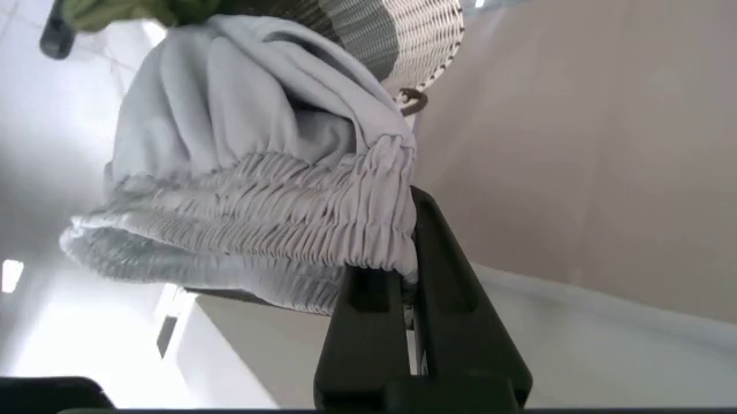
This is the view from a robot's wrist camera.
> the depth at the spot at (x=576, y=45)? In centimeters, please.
roughly 92.2 cm
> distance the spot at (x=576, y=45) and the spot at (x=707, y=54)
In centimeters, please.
roughly 26.2 cm
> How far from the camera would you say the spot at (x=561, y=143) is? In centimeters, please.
roughly 89.1 cm
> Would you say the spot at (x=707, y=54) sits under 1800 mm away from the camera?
yes
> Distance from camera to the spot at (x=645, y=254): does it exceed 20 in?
yes
